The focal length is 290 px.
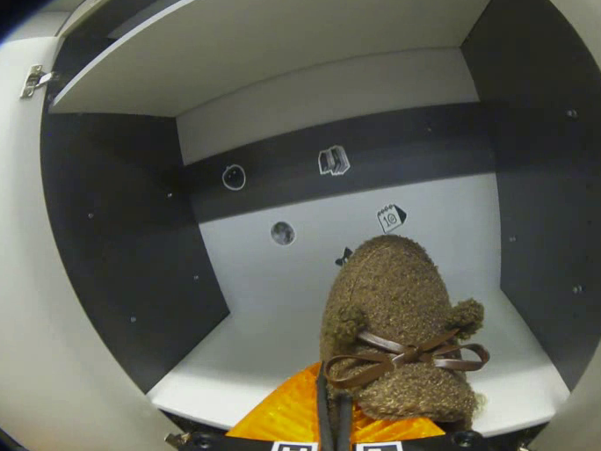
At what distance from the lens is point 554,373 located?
0.485ft

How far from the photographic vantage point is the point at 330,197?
0.409 meters

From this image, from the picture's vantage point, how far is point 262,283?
0.483m

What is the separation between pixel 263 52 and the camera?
0.296 meters

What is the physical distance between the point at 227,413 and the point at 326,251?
297mm

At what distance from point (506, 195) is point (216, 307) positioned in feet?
1.716

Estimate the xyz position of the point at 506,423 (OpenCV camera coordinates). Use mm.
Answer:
(162, 180, 124)

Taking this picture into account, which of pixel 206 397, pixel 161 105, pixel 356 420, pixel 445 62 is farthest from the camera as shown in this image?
pixel 161 105

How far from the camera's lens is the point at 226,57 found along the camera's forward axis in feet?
0.943

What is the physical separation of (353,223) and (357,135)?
5.76 inches

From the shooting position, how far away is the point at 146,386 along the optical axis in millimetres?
277

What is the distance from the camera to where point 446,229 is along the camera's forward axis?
0.367m

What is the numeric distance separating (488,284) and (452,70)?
379 mm

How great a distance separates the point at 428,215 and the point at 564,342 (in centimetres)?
26.8

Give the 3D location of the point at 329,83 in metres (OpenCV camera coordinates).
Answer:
(0.037, -0.242, 0.368)

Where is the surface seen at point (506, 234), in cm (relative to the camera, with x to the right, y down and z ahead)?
(28.8, 0.8, 31.8)

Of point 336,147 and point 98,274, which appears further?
point 336,147

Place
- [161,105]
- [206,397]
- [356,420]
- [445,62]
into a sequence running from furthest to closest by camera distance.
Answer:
[161,105], [445,62], [206,397], [356,420]

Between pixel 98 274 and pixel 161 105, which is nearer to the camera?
pixel 98 274

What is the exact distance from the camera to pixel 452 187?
35.1cm

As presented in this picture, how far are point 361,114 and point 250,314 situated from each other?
1.405ft

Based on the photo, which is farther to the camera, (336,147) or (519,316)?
(336,147)

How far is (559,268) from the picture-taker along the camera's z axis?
173mm
